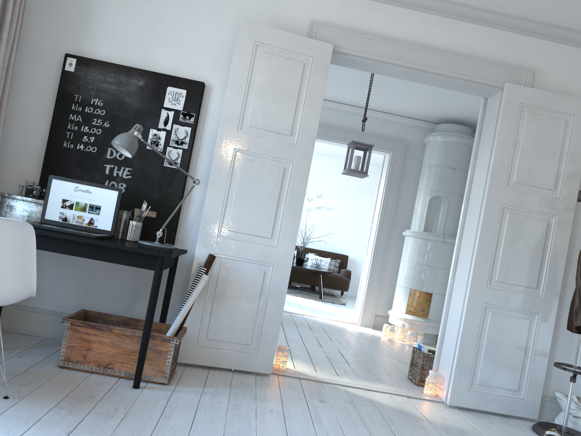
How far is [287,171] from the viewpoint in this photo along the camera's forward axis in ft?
11.4

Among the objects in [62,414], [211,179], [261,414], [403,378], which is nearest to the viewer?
[62,414]

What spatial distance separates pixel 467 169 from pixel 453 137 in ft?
1.45

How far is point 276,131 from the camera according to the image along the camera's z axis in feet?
11.3

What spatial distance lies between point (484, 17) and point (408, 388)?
9.11 feet

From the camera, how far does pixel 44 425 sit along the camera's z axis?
2.12 m

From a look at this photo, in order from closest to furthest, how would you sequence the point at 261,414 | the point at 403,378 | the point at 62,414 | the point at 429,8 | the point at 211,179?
1. the point at 62,414
2. the point at 261,414
3. the point at 211,179
4. the point at 429,8
5. the point at 403,378

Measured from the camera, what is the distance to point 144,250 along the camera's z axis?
2.72 metres

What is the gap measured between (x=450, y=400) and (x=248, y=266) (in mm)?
1710

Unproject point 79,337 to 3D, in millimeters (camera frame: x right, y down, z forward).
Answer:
(-1197, 626, 2857)

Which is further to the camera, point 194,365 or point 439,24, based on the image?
point 439,24

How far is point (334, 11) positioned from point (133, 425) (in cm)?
295

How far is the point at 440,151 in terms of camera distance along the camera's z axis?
6238 mm

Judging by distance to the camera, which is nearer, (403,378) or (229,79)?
(229,79)

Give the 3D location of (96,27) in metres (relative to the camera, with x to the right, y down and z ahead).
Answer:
(-1.34, -1.37, 3.47)

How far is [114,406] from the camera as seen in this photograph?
246 cm

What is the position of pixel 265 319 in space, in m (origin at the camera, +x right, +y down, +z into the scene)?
(-0.17, 0.63, 3.45)

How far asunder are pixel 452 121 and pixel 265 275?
4097 mm

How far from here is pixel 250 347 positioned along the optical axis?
3.44m

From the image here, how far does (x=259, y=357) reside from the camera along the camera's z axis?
344 centimetres

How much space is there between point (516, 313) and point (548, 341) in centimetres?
31

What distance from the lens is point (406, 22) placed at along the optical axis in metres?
3.63

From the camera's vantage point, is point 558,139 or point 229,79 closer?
point 229,79
